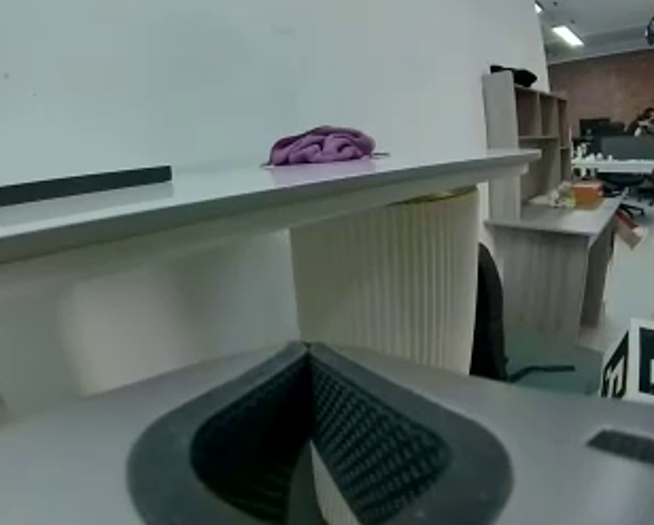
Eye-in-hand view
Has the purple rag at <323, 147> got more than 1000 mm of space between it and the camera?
No

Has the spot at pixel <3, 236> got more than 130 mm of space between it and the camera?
No

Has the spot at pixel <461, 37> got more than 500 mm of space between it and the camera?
Yes

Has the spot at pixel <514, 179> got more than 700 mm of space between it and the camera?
Yes

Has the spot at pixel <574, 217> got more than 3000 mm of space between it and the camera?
No

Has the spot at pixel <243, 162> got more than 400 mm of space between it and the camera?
Yes

